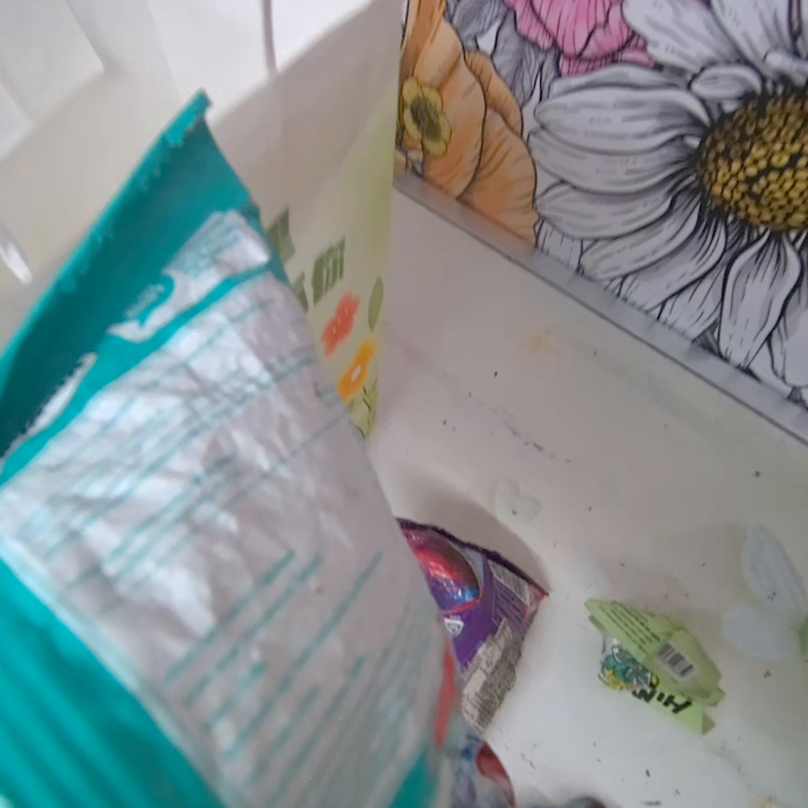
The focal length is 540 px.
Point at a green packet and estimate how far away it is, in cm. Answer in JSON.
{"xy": [657, 663], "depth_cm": 28.4}
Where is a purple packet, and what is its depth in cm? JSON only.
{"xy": [486, 596], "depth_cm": 30.1}
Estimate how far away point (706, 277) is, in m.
0.399
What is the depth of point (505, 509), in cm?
38.2
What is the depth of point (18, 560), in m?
0.067
